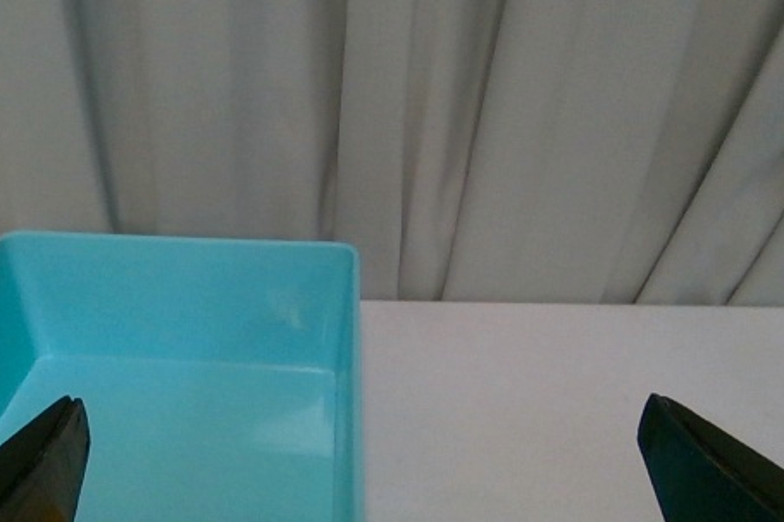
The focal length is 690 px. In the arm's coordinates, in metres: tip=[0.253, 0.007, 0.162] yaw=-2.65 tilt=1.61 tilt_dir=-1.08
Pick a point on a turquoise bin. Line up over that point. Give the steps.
Turquoise bin: pixel (209, 352)
Going straight down, the gripper lands: below the picture
Offset right in the picture ≈ -0.060 m
Offset up in the picture ≈ 0.322 m
Picture right, in the arm's axes = (cos(yaw), sin(yaw)) = (cos(-2.65), sin(-2.65)) = (-0.882, -0.472)
Picture up, in the arm's axes = (-sin(yaw), cos(yaw)) = (0.472, -0.882)
Move = offset right × picture right + offset up × picture up = -0.060 × (-0.882, -0.472) + 0.322 × (0.472, -0.882) = (0.205, -0.256) m
Target = tip + move = (0.253, 0.007) + (0.205, -0.256) = (0.458, -0.249) m
Length of the move = √(0.205² + (-0.256)²) = 0.328 m
Lined up before the move (within 0.02 m)? 0.328 ≥ 0.02, so no
